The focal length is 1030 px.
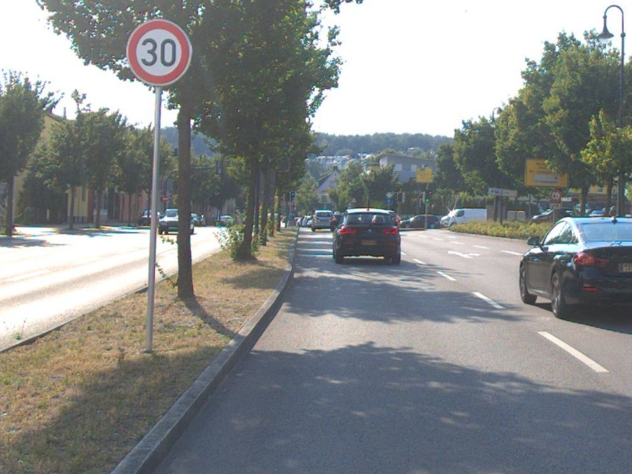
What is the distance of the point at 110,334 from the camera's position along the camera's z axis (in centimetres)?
1148

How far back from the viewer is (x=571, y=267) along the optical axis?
13.3 m

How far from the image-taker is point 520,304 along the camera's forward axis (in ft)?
53.2

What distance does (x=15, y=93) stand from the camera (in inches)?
1915

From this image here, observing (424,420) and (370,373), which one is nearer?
(424,420)

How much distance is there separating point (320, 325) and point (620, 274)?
13.0ft

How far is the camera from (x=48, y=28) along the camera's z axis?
1387cm

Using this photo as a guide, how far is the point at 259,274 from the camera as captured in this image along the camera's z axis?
20.7 m

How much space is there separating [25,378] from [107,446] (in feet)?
8.26

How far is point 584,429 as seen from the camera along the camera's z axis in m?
7.02

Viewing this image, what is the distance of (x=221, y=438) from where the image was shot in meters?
6.97

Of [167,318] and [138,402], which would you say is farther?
[167,318]

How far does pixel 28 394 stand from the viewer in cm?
791

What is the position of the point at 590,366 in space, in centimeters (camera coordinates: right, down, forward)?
(265, 120, 977)

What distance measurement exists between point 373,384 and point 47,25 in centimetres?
744

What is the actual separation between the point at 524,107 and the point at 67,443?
41949 mm

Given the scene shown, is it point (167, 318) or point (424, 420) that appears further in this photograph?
point (167, 318)

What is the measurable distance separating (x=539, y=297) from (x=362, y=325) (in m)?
4.57

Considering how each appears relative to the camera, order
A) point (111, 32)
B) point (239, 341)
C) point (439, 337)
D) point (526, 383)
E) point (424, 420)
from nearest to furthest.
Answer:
point (424, 420), point (526, 383), point (239, 341), point (439, 337), point (111, 32)

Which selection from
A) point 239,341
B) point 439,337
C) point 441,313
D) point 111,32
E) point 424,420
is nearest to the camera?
point 424,420

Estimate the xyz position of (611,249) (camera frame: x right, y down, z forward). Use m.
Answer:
(3.83, 0.16, 13.07)

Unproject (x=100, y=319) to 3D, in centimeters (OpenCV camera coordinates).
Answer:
(-255, 93, 1270)

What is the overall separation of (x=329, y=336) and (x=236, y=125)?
1247 cm
